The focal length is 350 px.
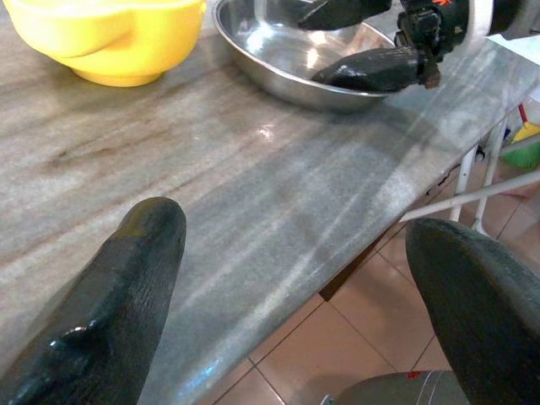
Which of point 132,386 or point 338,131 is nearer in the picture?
point 132,386

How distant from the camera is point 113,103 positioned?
19.5 centimetres

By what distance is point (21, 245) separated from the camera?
130 millimetres

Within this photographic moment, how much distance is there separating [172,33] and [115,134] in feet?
0.200

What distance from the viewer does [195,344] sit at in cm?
12.4

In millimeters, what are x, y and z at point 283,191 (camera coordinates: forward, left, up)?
(185, -6, 6)

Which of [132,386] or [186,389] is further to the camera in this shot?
[186,389]

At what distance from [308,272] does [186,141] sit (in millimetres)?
99

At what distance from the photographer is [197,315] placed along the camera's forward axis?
130 mm

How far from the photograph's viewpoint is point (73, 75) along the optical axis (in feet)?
0.664

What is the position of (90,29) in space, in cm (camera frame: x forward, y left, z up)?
(14.8, 8.0, 7.6)

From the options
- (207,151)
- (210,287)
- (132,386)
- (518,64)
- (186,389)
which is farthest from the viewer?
(518,64)

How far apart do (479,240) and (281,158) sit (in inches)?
5.37

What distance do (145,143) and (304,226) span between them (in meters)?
0.095

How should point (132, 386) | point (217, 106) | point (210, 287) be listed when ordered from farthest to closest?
point (217, 106) → point (210, 287) → point (132, 386)

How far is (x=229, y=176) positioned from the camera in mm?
182

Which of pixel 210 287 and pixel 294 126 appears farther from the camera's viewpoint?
pixel 294 126

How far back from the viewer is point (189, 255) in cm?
14.6

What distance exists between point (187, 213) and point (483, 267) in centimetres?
12.2

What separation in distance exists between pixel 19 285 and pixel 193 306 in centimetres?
6.1

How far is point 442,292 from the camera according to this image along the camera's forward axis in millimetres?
82

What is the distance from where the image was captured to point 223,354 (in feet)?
0.408

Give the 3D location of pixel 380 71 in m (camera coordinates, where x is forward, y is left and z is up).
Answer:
(0.223, -0.070, 0.087)
